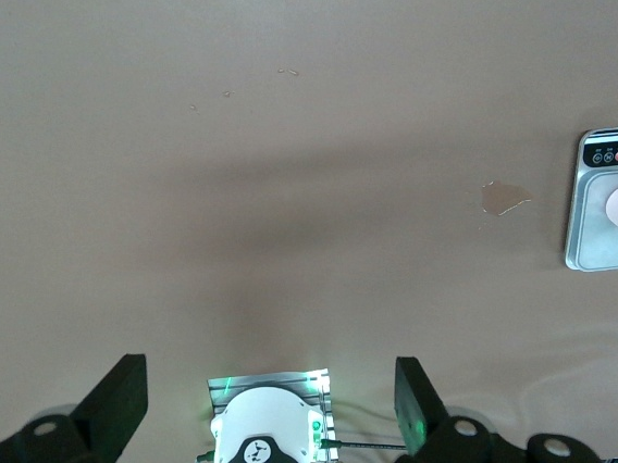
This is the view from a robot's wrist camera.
Determine whether the spill @ 499,197 is wider than 84 mm. Return a boolean.
False
Give an estimate of the distance between the spill @ 499,197 and the scale @ 606,217. [millimeters]
140
What's the range from the camera to the scale @ 606,217 in millimeters?
561
